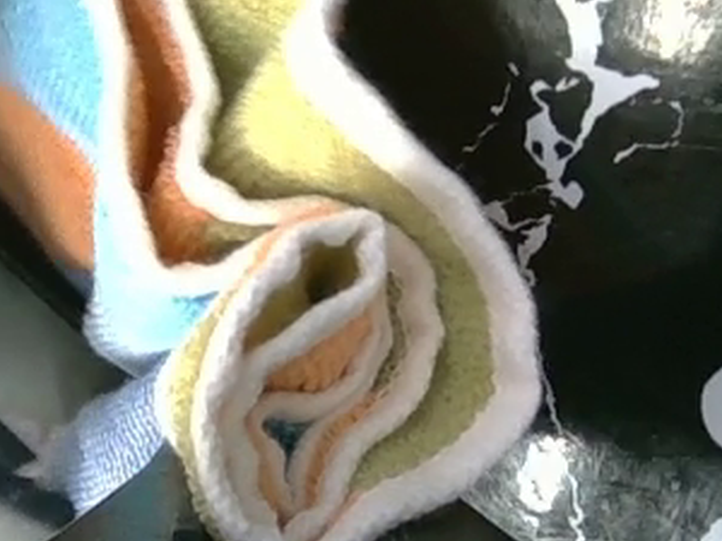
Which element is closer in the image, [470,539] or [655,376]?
[470,539]

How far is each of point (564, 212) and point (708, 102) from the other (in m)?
0.022

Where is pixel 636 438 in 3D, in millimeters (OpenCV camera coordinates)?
(33, 21, 117)

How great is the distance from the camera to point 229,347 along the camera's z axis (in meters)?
0.100

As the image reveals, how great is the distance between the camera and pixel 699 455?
11.1 centimetres

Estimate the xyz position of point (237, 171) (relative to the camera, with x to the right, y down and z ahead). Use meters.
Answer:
(-0.015, -0.012, 0.113)

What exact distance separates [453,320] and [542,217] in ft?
0.052

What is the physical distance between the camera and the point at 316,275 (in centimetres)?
10.6

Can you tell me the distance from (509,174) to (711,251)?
0.079 feet

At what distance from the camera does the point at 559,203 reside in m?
0.107

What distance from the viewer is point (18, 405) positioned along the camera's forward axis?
6.22 inches

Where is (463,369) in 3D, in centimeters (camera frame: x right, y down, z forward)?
(1.1, 1.1, 10.6)

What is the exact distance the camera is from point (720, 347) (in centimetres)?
10.2

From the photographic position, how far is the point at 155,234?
4.68 inches

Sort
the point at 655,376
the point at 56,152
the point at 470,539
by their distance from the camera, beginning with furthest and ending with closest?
the point at 56,152
the point at 655,376
the point at 470,539

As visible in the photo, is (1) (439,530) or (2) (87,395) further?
(2) (87,395)

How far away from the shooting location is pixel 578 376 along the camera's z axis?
0.118 m

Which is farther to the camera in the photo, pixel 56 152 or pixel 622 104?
pixel 56 152

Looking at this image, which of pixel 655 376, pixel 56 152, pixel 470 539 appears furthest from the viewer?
pixel 56 152

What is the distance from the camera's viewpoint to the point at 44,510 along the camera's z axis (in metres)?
0.149

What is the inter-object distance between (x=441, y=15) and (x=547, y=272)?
3.2cm
